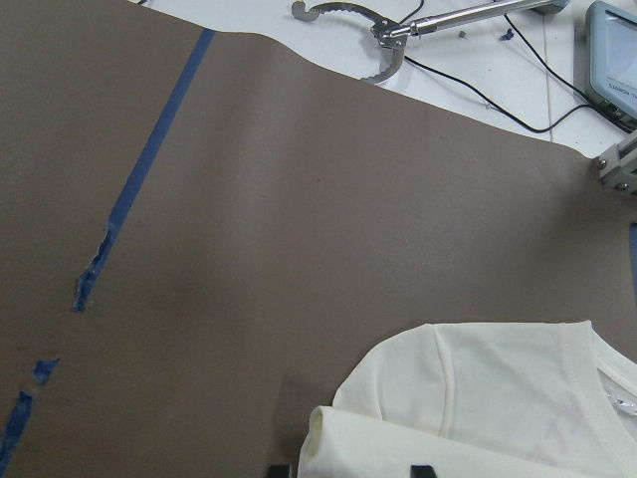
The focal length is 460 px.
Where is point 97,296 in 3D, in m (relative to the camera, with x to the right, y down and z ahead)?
(-0.131, 0.032, 0.273)

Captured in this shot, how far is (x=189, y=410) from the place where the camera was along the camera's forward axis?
0.26 metres

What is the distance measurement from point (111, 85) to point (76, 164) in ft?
0.24

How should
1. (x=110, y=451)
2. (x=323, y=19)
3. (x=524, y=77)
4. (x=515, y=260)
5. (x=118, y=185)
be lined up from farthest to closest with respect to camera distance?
(x=524, y=77), (x=323, y=19), (x=515, y=260), (x=118, y=185), (x=110, y=451)

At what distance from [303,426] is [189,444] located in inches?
2.50

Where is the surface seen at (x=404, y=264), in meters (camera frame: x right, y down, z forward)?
(0.062, 0.016, 0.333)

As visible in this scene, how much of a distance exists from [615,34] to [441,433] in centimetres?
69.3

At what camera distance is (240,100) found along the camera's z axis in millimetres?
363

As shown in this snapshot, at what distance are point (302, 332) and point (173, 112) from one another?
18.8cm

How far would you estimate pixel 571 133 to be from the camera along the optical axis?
0.60 m

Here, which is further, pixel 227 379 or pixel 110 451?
pixel 227 379

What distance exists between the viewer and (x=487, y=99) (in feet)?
1.93

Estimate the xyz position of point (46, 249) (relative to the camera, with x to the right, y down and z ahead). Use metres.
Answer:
(-0.164, 0.005, 0.277)

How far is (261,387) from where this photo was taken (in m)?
0.27

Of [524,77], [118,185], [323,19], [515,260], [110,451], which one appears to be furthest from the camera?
[524,77]

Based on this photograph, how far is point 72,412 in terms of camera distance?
0.799 ft

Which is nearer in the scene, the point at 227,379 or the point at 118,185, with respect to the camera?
the point at 227,379

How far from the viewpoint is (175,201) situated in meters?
0.31

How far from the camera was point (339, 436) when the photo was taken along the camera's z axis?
0.767 ft

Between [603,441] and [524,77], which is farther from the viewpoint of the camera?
[524,77]

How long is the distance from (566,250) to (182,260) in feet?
0.98

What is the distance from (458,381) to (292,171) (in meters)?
0.19

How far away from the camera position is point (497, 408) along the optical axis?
0.987ft
